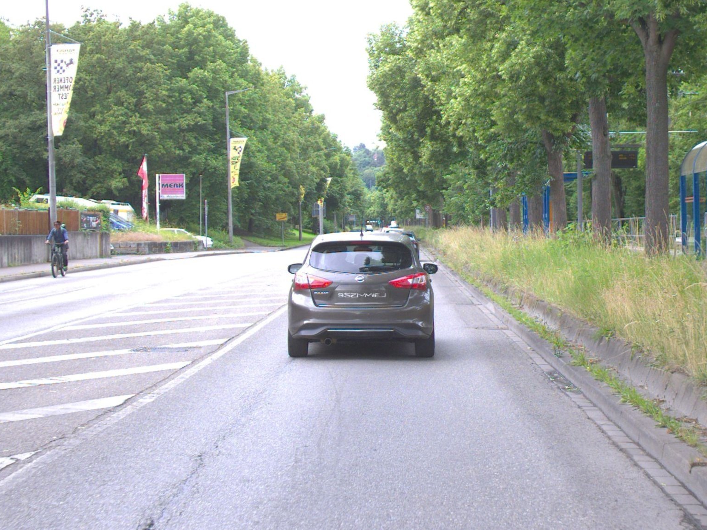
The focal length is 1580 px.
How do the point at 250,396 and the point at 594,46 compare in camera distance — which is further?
the point at 594,46

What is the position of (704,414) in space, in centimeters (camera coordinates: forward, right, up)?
(1169, 261, -110)

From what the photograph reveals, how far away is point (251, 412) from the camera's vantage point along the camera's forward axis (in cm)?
1313

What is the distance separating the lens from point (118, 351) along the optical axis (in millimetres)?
19602

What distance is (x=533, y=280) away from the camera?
29.6m

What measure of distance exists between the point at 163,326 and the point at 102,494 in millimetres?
15905

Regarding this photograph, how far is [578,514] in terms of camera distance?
868cm

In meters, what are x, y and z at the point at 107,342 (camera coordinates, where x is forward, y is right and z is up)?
(21.21, -3.28, -1.02)

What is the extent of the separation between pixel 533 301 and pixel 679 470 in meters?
18.6

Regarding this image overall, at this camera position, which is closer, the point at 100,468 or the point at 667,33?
the point at 100,468

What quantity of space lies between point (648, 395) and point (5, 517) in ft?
20.3

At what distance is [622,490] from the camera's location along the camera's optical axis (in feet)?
30.9

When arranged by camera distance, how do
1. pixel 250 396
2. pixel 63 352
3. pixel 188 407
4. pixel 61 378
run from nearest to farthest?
1. pixel 188 407
2. pixel 250 396
3. pixel 61 378
4. pixel 63 352

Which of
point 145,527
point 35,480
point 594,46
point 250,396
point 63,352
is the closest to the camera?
point 145,527

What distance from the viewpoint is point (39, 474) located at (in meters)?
9.50

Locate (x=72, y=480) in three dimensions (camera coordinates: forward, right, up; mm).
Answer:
(9332, -1649, -1257)

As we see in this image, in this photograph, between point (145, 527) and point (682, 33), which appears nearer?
point (145, 527)

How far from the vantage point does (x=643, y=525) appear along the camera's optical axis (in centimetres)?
831

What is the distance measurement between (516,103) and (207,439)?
2805 centimetres

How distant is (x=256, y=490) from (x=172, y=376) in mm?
7042

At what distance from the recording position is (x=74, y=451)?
34.3 ft

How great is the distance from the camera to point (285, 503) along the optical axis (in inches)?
343

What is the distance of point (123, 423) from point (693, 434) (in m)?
4.29
